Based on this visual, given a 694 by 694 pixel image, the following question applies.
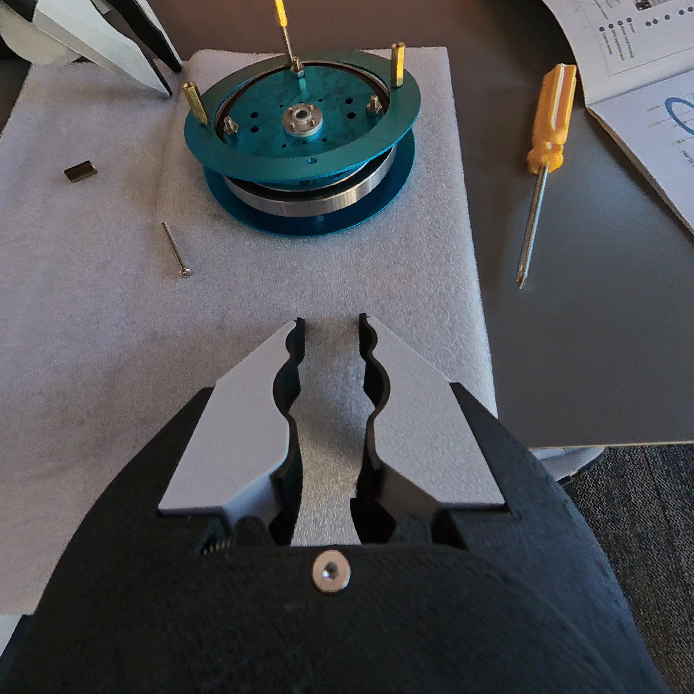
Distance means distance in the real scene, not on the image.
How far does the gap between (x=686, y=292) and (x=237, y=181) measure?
222 millimetres

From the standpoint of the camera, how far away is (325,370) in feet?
0.475

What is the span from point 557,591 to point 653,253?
0.185m

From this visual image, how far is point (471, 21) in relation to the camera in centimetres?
22.1

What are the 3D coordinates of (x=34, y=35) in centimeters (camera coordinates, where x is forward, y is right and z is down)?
(16.9, -17.0, -16.9)

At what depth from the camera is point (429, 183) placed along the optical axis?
17.7 centimetres

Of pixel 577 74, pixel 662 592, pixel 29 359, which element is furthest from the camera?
pixel 662 592

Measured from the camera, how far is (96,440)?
0.135 m

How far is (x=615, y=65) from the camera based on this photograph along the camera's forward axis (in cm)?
19.5

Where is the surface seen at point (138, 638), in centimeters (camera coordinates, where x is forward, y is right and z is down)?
(4.2, -2.9, 4.0)

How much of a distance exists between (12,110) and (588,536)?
0.350m

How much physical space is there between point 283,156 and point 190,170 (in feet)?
0.231

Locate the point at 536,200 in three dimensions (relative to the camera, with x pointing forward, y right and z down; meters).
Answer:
(0.166, 0.096, -0.074)

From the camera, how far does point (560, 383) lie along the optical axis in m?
0.146

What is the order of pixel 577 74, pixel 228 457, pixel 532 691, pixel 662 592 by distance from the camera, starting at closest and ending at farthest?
pixel 532 691
pixel 228 457
pixel 577 74
pixel 662 592

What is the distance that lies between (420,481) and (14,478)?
0.171 m

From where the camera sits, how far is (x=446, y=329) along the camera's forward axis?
0.495 ft

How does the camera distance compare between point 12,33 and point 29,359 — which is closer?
point 29,359

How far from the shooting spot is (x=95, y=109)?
0.199 metres

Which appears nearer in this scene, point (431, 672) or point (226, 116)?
point (431, 672)

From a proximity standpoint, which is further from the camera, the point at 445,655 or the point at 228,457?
the point at 228,457

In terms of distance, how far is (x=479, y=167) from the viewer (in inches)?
7.22

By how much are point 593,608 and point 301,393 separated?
0.110 meters
